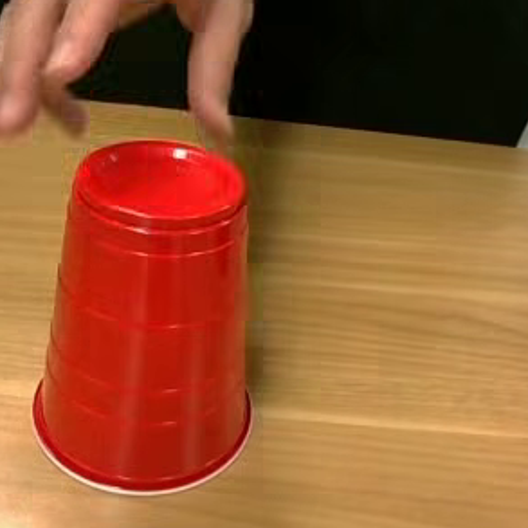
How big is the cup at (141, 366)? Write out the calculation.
Physical span ≈ 13.3 cm
Endpoints: (141, 141), (141, 492)
Apparent span = 492 - 141 = 351 px
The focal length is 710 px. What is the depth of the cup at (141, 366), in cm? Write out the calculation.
Depth = focal length × physical span / apparent span = 710 × 13.3 / 351 = 26.9 cm
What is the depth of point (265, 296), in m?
0.388
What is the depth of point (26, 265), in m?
0.389
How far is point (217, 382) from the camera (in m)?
0.261
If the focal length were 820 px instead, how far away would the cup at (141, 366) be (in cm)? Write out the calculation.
Depth = focal length × physical span / apparent span = 820 × 13.3 / 351 = 31.1 cm
